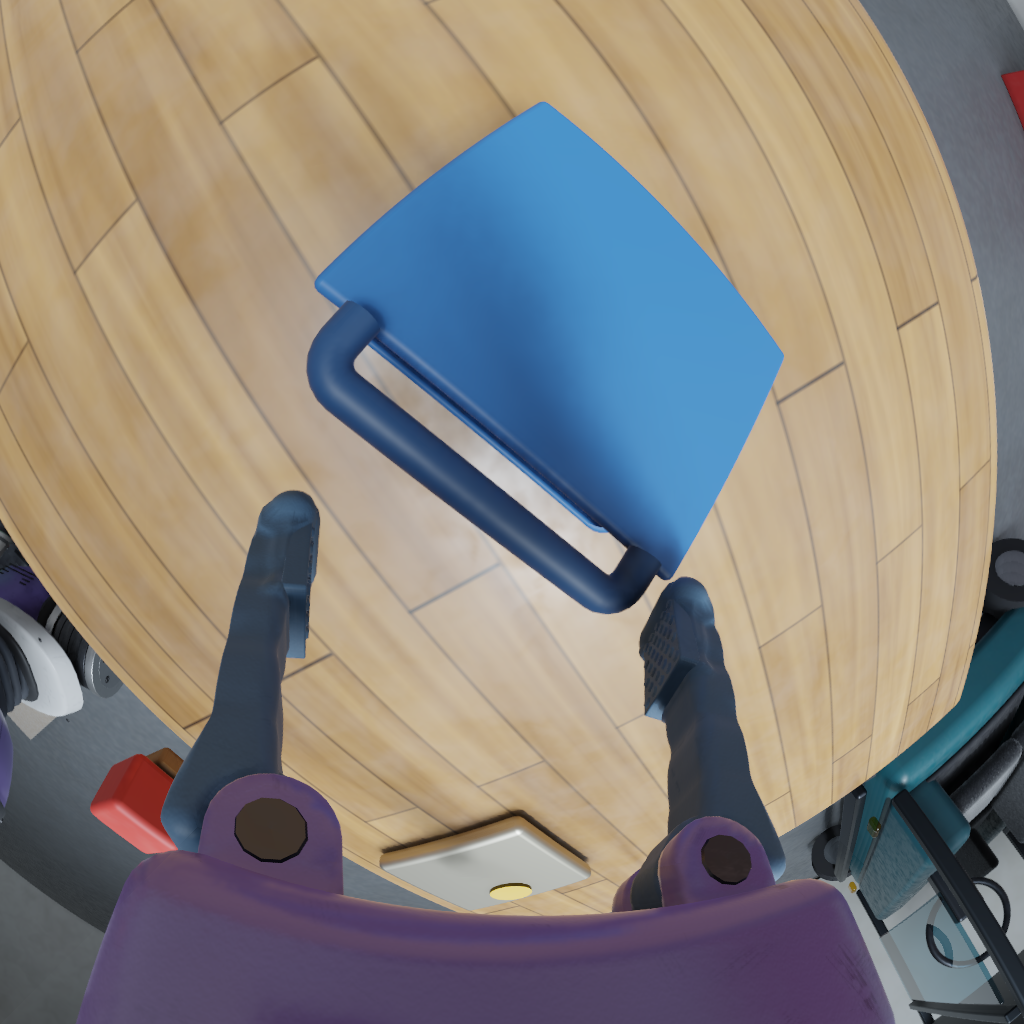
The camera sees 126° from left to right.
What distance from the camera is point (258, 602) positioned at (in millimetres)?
82

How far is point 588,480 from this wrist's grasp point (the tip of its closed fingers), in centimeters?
4.0

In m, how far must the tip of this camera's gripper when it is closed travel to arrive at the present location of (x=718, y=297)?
0.13

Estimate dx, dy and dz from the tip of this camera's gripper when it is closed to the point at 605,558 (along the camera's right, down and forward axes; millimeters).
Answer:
(58, 7, 120)

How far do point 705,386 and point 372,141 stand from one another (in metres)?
0.18

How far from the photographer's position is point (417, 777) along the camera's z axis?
0.31 m

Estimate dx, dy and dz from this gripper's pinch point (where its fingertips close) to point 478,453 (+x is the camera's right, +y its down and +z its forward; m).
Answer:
(-0.010, -0.048, 0.091)

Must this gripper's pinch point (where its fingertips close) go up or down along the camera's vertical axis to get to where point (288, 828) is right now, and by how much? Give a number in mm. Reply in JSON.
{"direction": "down", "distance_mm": 19}

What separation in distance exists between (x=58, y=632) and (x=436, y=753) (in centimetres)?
70.2

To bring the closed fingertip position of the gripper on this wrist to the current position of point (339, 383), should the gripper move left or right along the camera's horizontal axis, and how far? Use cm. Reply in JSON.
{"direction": "left", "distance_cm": 3.4}

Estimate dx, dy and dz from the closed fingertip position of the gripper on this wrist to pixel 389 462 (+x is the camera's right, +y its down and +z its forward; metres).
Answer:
(-0.054, -0.043, 0.088)

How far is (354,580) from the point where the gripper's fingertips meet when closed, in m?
0.14

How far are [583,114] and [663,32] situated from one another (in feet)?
0.27

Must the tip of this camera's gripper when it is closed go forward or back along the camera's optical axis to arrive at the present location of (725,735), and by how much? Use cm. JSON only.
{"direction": "back", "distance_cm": 5.3}

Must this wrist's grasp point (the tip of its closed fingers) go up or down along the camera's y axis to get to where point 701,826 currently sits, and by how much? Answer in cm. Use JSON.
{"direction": "down", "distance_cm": 3.0}

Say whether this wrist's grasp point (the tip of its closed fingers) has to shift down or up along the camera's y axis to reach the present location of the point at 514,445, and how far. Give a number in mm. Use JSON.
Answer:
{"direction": "up", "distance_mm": 37}

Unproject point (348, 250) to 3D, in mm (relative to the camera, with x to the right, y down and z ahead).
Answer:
(-44, -70, 107)

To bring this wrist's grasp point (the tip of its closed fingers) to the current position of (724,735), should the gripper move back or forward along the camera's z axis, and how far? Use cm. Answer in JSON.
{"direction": "back", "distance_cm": 5.3}

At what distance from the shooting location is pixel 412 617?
25.7 centimetres

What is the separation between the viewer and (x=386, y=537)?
0.24 m
